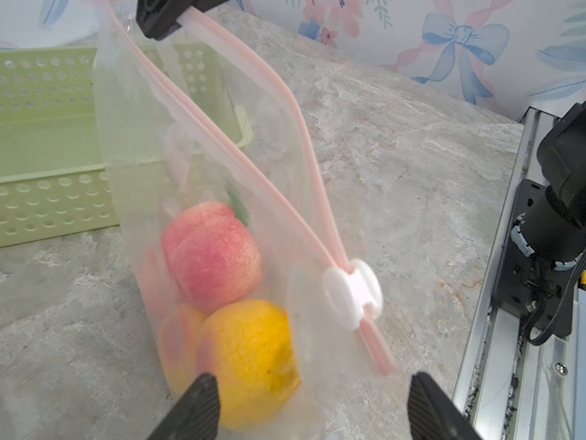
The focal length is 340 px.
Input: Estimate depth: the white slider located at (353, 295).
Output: 10.5 cm.
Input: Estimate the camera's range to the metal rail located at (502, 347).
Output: 29.7 cm.
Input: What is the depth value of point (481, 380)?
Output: 28.0 cm.
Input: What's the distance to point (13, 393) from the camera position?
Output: 26.4 cm.
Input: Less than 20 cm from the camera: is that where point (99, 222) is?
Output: No.
